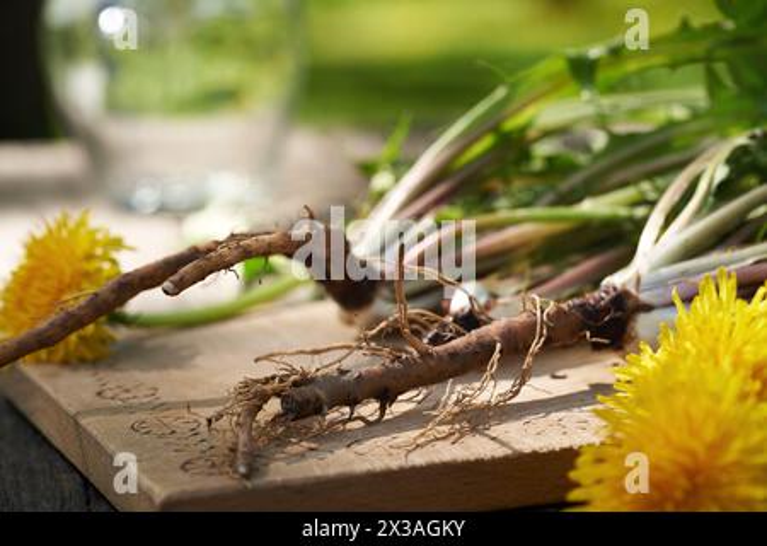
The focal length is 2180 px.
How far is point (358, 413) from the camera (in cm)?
66.4
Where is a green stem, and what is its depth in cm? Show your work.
Location: (210, 309)
Opposite edges: (111, 321), (305, 282)
Apparent size = sqrt((305 - 111)^2 + (321 - 282)^2) = 198 px
True size: about 7.4 cm
Depth = focal length * true size / apparent size = 2180 * 7.4 / 198 = 81.5 cm
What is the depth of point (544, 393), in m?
0.685
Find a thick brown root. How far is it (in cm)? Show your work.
Location: (440, 362)
Opposite edges: (242, 420), (638, 307)
Apparent size = sqrt((638 - 242)^2 + (420 - 307)^2) = 412 px
True size: about 12.7 cm
Depth = focal length * true size / apparent size = 2180 * 12.7 / 412 = 67.2 cm
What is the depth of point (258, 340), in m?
0.776
